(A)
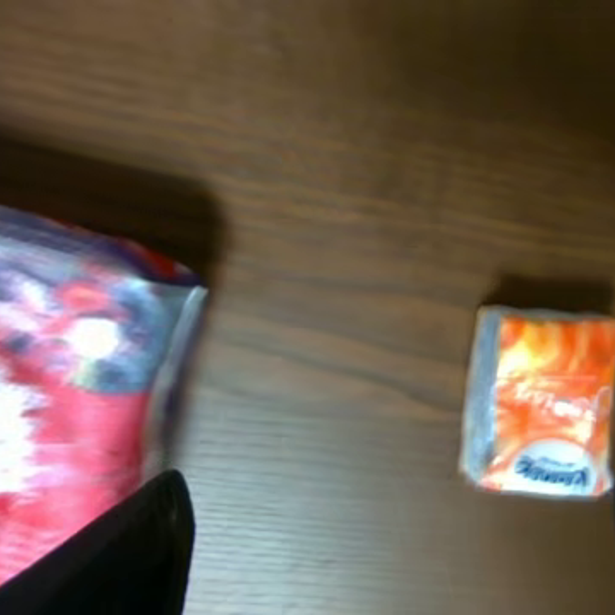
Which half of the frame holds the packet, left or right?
right

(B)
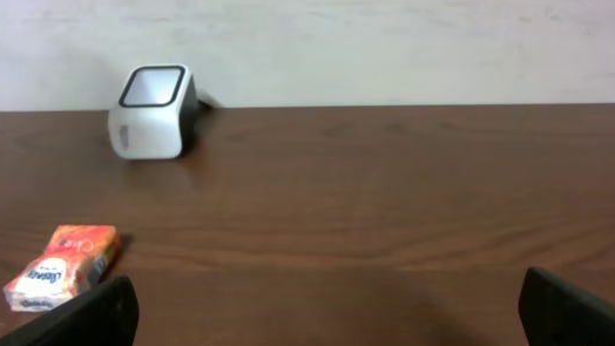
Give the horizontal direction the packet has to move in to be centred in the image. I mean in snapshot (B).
right

